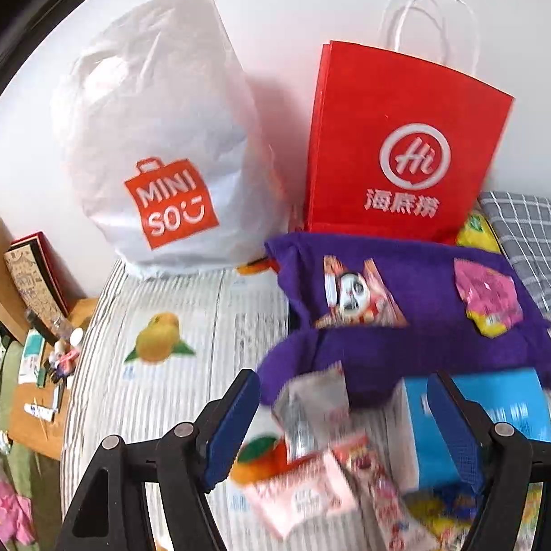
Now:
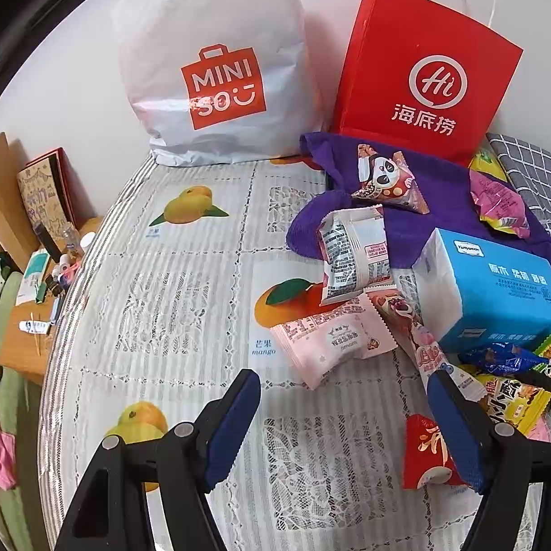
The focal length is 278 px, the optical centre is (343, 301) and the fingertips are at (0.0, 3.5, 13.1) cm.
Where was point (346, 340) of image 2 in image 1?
[309, 503]
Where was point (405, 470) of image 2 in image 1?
out of view
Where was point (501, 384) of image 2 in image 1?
[456, 533]
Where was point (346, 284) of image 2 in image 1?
[308, 450]
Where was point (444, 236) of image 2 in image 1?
[410, 390]
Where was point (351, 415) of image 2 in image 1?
out of view
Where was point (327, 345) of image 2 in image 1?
[292, 508]
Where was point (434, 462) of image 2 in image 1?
out of view
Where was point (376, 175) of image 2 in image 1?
[343, 301]
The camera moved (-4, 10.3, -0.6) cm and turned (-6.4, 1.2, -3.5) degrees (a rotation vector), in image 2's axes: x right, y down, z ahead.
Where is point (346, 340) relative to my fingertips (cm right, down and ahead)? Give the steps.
In image 1: (309, 503)
Lens distortion: too large to triangulate
Depth by eye ~ 18.5 cm
Right of the camera = (x - centre x) * depth / focal length = (346 - 343) * 18.5 / 278 = 0.2 cm
Down from the camera = (y - centre y) * depth / focal length = (340 - 301) * 18.5 / 278 = 2.6 cm
From the fingertips = (right, down, depth) - fingertips = (0.2, 2.6, 18.5) - (0.0, 3.5, 13.1) = (0.2, -0.9, 5.4) cm
Would closing now pinch that exact spot? no
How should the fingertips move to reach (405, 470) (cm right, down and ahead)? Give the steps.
In image 1: out of view, so can't triangulate
Depth by eye ~ 14.6 cm
Right of the camera ~ 3.8 cm
Down from the camera ~ 10.4 cm
From the fingertips = (right, down, depth) - fingertips = (3.8, 10.4, 14.6) - (0.0, 3.5, 13.1) = (3.8, 6.9, 1.5) cm
Would closing now pinch that exact spot? no
